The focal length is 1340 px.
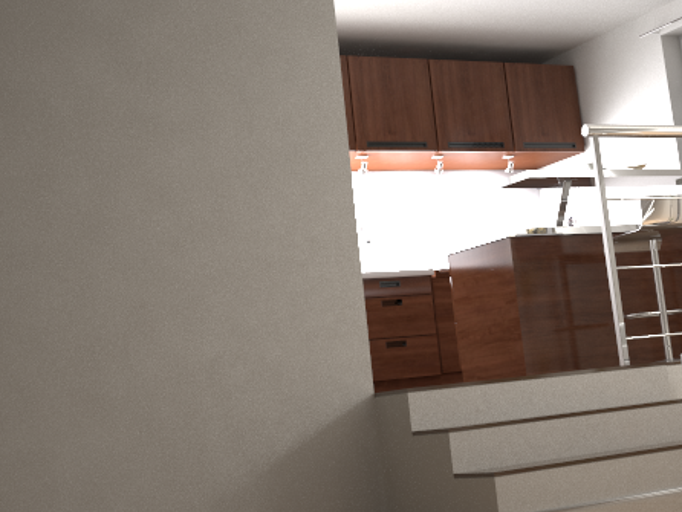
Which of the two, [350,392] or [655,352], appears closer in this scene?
[350,392]

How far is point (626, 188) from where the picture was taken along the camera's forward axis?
9053 mm

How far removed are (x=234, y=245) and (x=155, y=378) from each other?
555 mm

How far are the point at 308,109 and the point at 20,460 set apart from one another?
1.64m

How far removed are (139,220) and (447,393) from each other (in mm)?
1255

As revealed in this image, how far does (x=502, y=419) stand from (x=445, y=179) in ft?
15.7

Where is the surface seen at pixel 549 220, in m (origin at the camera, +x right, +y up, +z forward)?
(1.55, 0.26, 9.86)

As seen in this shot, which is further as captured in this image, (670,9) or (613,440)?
(670,9)

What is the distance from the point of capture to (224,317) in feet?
15.7

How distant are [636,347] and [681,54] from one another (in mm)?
2463

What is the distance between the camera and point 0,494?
172 inches

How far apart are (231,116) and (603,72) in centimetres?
489

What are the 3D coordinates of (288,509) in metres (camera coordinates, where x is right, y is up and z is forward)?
(-0.18, -0.88, 4.80)

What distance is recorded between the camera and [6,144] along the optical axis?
455 centimetres

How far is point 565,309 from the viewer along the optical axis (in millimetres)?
7044

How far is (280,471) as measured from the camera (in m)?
4.81

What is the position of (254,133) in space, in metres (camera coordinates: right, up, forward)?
(-0.32, 0.45, 4.96)

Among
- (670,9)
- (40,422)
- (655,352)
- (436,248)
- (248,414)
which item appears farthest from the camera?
(436,248)

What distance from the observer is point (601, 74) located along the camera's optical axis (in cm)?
923

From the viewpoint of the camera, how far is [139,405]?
462 cm

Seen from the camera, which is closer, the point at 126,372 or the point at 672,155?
the point at 126,372

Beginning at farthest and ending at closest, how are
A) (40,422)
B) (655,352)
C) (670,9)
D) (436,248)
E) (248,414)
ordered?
(436,248), (670,9), (655,352), (248,414), (40,422)

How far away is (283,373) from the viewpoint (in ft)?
16.0
